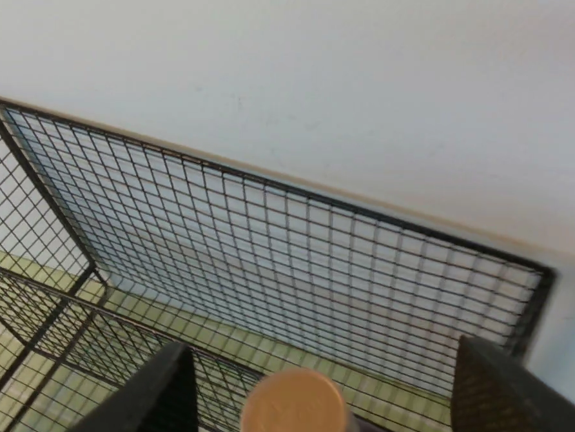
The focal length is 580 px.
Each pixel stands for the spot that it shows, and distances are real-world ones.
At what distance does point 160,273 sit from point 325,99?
0.29 metres

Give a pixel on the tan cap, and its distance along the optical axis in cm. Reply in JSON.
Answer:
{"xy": [293, 408], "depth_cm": 17.9}

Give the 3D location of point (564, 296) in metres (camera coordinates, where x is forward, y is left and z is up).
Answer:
(0.326, -0.156, -0.045)

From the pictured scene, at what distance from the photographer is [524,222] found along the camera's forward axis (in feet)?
0.94

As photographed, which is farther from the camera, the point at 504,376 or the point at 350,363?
the point at 350,363

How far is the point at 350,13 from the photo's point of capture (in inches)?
8.89

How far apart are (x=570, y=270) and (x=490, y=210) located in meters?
0.06

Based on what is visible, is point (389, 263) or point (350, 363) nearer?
point (389, 263)

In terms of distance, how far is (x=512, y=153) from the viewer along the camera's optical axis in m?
0.25

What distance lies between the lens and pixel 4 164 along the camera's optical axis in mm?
428

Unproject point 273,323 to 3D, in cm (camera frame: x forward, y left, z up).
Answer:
(50.3, 1.2, -9.3)

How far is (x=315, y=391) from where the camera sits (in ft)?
0.59

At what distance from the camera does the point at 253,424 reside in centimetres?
17.8

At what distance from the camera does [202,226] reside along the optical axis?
1.360 feet

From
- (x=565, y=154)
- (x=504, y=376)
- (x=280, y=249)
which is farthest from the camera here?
(x=280, y=249)

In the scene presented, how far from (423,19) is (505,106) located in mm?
50

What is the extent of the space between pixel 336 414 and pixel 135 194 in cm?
27.7

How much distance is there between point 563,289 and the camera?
0.32 metres
